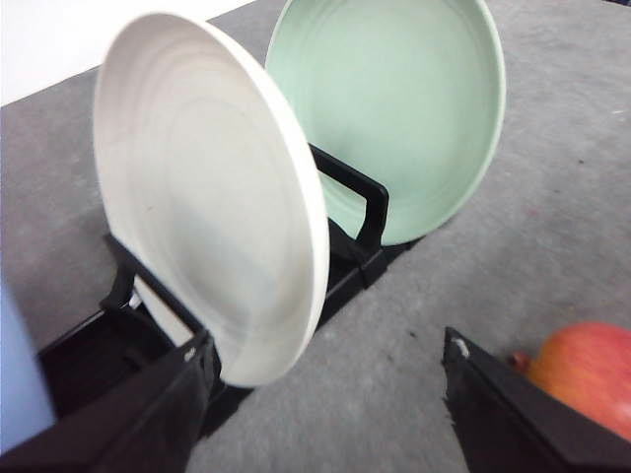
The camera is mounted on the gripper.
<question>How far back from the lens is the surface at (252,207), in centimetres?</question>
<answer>24.5 cm.</answer>
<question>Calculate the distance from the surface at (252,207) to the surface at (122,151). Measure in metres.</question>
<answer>0.119 m.</answer>
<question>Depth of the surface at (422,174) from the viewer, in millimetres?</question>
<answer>323 mm.</answer>
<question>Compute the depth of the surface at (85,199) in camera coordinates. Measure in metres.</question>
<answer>0.414 m.</answer>
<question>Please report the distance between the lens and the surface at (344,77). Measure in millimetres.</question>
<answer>354 mm.</answer>
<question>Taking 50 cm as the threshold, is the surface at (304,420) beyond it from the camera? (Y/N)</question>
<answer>N.</answer>
